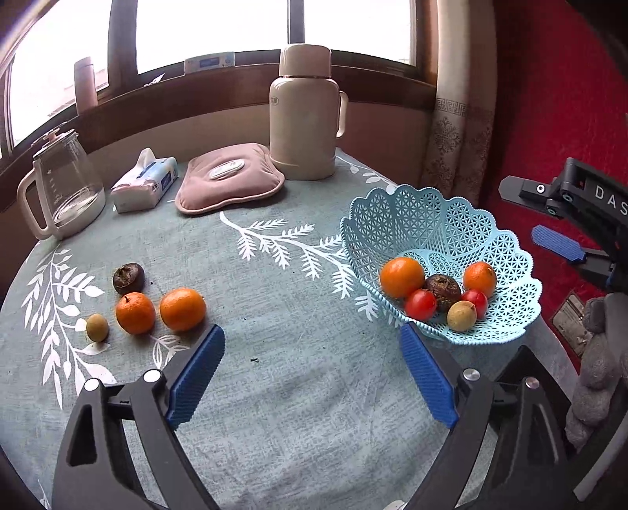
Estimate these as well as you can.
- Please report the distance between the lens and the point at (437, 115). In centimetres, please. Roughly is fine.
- Approximately 70cm.
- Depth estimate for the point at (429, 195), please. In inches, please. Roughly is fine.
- Approximately 11in.
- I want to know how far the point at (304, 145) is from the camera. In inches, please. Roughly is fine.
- Approximately 15in.
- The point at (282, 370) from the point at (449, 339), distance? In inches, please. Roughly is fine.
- Approximately 5in.
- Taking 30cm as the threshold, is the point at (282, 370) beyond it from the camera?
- No.
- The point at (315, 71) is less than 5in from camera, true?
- No.
